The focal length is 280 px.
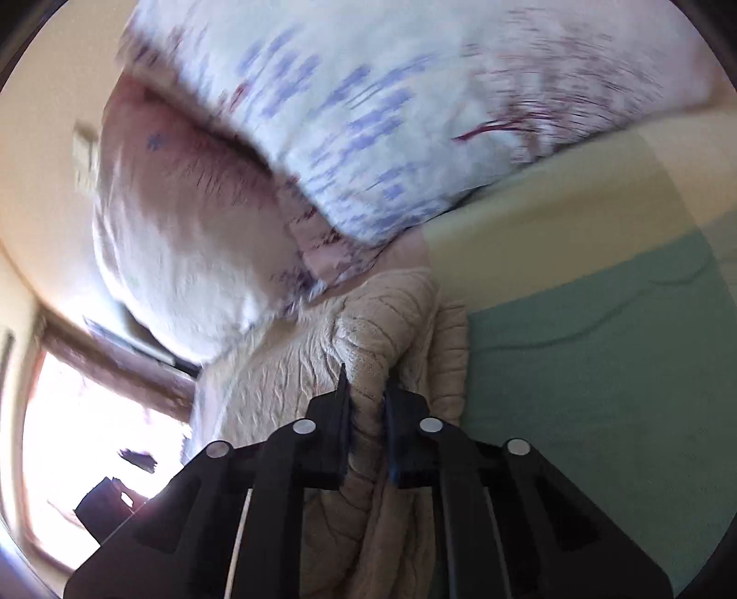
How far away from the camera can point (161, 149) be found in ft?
0.566

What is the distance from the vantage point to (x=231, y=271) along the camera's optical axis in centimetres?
26.7

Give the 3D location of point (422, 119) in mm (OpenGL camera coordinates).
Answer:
(28, 99, -132)

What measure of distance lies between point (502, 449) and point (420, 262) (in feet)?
0.447

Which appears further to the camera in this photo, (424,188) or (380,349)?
(424,188)

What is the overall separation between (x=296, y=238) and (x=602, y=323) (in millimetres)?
240

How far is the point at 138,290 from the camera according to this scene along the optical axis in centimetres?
28.4

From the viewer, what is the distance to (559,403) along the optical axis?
0.295ft

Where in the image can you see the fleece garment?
[369,331]

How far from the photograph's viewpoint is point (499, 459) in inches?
2.60

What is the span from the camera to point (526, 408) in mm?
99

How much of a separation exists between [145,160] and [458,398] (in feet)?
0.971

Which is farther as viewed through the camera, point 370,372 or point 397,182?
point 397,182

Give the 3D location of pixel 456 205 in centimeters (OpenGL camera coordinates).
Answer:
(5.9, 6.5, -18.1)

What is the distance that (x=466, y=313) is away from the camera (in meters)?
0.143

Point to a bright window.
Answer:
[92,438]

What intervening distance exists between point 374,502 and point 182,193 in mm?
262

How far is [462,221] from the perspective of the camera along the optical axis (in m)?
0.168
